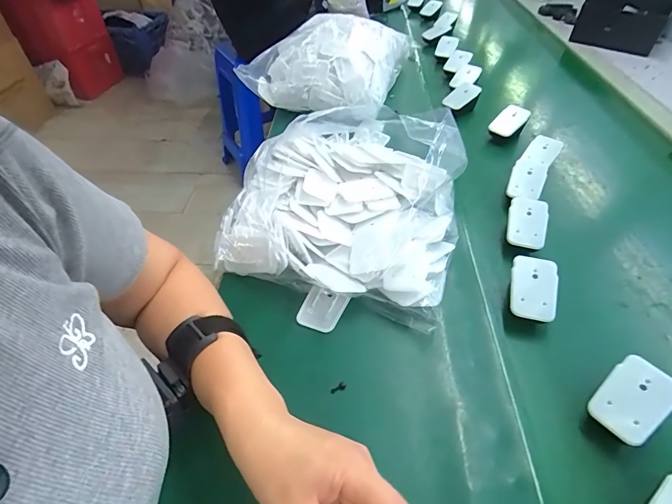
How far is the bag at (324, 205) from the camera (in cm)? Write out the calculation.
Opposite edges: (217, 232), (457, 231)
Physical span ~ 31.5 cm
Span in the image = sqrt((457 - 217)**2 + (232 - 231)**2) = 240 px
Focal length ~ 390 px
Depth = focal length * physical span / span in the image = 390 * 31.5 / 240 = 51.2 cm
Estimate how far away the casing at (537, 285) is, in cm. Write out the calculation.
Opposite edges: (534, 257), (534, 320)
Physical span ~ 6.5 cm
Span in the image = 320 - 257 = 63 px
Depth = focal length * physical span / span in the image = 390 * 6.5 / 63 = 40.2 cm
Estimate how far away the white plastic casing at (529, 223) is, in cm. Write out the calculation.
Opposite edges: (527, 198), (527, 248)
Physical span ~ 6.1 cm
Span in the image = 248 - 198 = 50 px
Depth = focal length * physical span / span in the image = 390 * 6.1 / 50 = 47.6 cm
